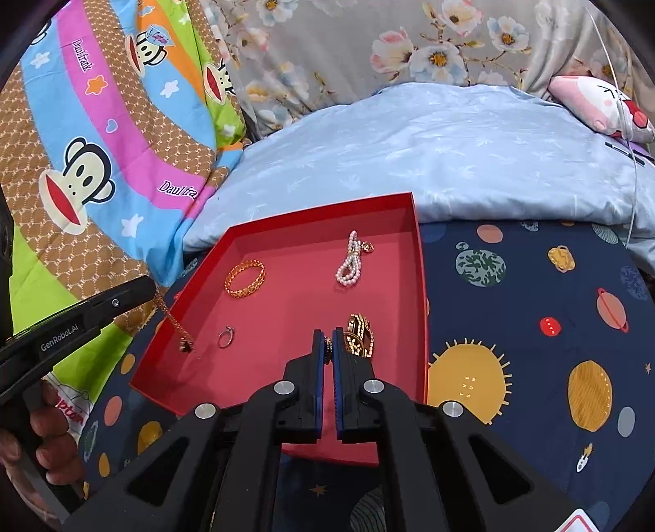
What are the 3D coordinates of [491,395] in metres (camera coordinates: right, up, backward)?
(0.106, -0.079, -0.128)

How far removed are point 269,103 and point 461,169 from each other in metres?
0.964

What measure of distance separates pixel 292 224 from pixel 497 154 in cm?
33.2

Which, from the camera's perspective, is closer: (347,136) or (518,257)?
(518,257)

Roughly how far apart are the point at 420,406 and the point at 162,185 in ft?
2.098

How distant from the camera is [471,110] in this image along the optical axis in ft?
1.711

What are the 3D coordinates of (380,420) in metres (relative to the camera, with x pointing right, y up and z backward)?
(0.015, -0.044, -0.067)

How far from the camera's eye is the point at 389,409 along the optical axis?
2.63 inches

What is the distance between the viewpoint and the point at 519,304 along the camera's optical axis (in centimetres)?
16.5

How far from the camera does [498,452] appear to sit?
4.4cm

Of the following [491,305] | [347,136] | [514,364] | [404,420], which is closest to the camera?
[404,420]

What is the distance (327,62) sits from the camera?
717 millimetres

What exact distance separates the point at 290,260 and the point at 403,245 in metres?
0.133

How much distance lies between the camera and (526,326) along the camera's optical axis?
150mm

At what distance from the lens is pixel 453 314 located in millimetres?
183

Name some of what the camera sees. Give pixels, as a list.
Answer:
- shallow red cardboard tray (421, 286)
- gold cuff bangle (245, 278)
- dark clover pendant (180, 329)

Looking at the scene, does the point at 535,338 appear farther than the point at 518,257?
No

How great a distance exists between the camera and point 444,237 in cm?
25.0
